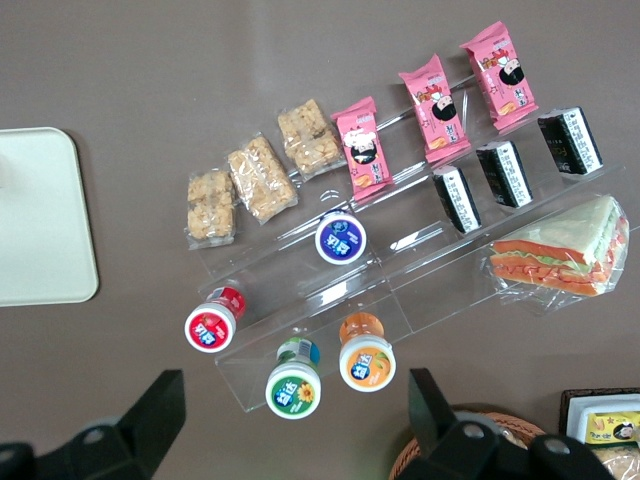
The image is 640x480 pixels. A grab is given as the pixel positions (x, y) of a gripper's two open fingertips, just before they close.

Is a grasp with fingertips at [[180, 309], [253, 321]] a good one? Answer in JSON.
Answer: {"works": true}

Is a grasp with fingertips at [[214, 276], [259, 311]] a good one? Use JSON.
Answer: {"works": false, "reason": "slips"}

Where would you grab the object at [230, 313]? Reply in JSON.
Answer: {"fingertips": [[190, 302], [241, 337]]}

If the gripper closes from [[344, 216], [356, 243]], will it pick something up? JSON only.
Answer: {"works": false, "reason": "too_narrow"}

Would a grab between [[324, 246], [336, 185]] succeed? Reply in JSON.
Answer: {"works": false, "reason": "finger_hits_object"}

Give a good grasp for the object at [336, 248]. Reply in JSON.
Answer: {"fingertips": [[307, 240], [372, 229]]}

